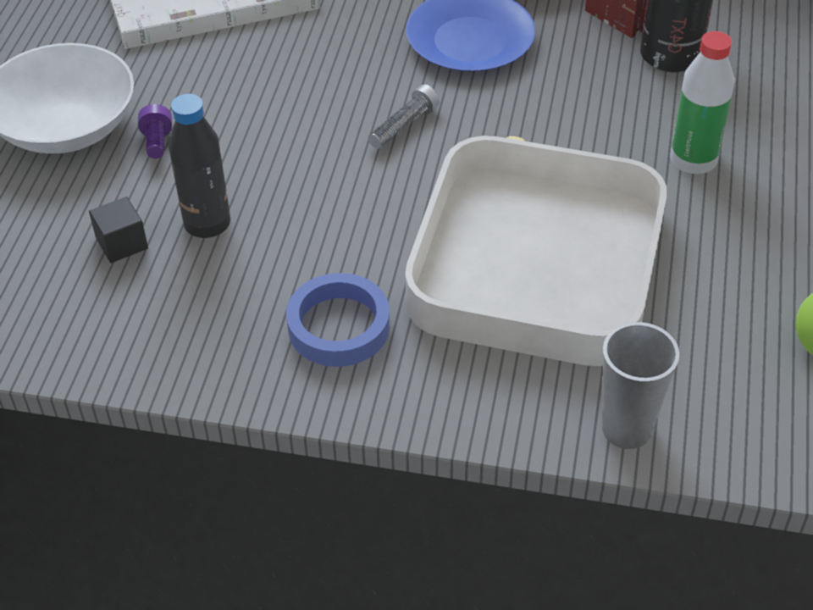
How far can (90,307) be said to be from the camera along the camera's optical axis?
1.39 metres

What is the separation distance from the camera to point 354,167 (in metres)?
1.51

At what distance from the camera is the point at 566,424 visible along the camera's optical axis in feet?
4.21

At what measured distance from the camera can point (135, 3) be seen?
1.67 meters

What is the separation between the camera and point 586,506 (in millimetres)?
2192

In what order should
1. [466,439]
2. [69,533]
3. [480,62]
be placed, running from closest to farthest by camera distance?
[466,439], [480,62], [69,533]

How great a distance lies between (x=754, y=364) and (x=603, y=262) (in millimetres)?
188

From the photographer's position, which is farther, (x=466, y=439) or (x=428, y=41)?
(x=428, y=41)

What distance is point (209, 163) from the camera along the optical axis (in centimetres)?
137.6

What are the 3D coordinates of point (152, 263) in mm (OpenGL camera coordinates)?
(-262, 42, -1423)

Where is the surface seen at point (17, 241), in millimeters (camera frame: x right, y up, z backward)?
(-407, 66, -1447)

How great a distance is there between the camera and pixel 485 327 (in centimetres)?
132.5

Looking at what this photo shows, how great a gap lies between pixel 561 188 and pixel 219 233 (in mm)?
368

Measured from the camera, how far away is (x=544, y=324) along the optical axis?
130.3 cm

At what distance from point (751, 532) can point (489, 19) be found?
0.96m

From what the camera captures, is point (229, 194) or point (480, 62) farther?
point (480, 62)

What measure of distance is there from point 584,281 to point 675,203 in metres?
0.16

